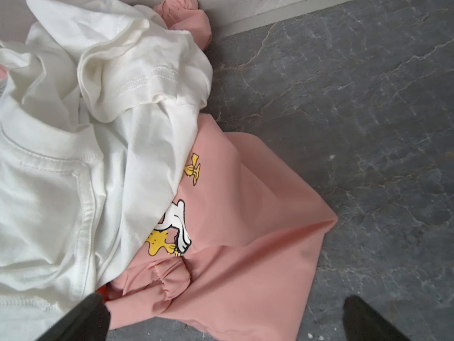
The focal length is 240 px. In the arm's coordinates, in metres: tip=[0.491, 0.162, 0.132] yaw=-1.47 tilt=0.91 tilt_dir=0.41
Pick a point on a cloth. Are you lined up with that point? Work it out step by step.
Cloth: at (221, 271)
Going straight down, the gripper lands at: (272, 288)
Error right in the picture ≈ -0.041 m
Error up in the picture ≈ 0.011 m
Picture right, in the arm's axes = (cos(yaw), sin(yaw)) = (cos(-1.47), sin(-1.47)) = (0.101, -0.995)
Picture up, in the arm's axes = (-sin(yaw), cos(yaw)) = (0.995, 0.101)
Move = error right · picture right + error up · picture up = -0.041 · (0.101, -0.995) + 0.011 · (0.995, 0.101) = (0.007, 0.042) m
Target = tip + move = (0.491, 0.162) + (0.007, 0.042) = (0.498, 0.204) m
Distance to move = √(0.007² + 0.042²) = 0.043 m
Lined up (within 0.02 m)? 0.043 ≥ 0.02, so no
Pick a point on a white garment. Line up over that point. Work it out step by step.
White garment: at (36, 182)
Going straight down, the gripper lands at: (272, 288)
Error right in the picture ≈ -0.134 m
Error up in the picture ≈ 0.064 m
Picture right, in the arm's axes = (cos(yaw), sin(yaw)) = (cos(-1.47), sin(-1.47)) = (0.101, -0.995)
Picture up, in the arm's axes = (-sin(yaw), cos(yaw)) = (0.995, 0.101)
Move = error right · picture right + error up · picture up = -0.134 · (0.101, -0.995) + 0.064 · (0.995, 0.101) = (0.050, 0.140) m
Target = tip + move = (0.491, 0.162) + (0.050, 0.140) = (0.541, 0.302) m
Distance to move = √(0.050² + 0.140²) = 0.149 m
Lined up already (within 0.02 m)? 0.149 ≥ 0.02, so no
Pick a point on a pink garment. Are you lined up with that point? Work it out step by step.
Pink garment: at (178, 10)
Going straight down, the gripper lands at: (272, 288)
Error right in the picture ≈ -0.081 m
Error up in the picture ≈ 0.274 m
Picture right, in the arm's axes = (cos(yaw), sin(yaw)) = (cos(-1.47), sin(-1.47)) = (0.101, -0.995)
Picture up, in the arm's axes = (-sin(yaw), cos(yaw)) = (0.995, 0.101)
Move = error right · picture right + error up · picture up = -0.081 · (0.101, -0.995) + 0.274 · (0.995, 0.101) = (0.264, 0.108) m
Target = tip + move = (0.491, 0.162) + (0.264, 0.108) = (0.755, 0.270) m
Distance to move = √(0.264² + 0.108²) = 0.285 m
Lined up (within 0.02 m)? 0.285 ≥ 0.02, so no
